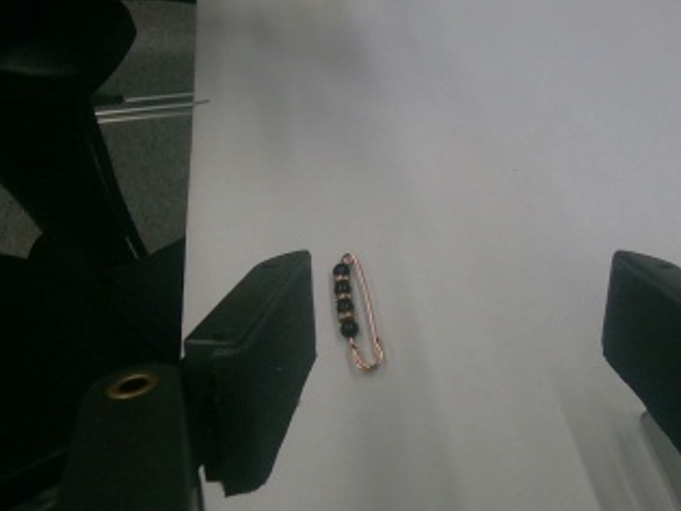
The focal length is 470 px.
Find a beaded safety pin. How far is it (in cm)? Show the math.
Position in the image: (349, 265)
Endpoints: (341, 262), (369, 371)
Span in pixels = √((369 - 341)² + (371 - 262)²) = 113 px
True span ≈ 5.1 cm
Distance from the camera = focal length · true span / span in pixels = 470 · 5.1 / 113 = 21.2 cm
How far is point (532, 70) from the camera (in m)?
0.30
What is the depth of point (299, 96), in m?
0.28
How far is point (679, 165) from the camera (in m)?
0.26
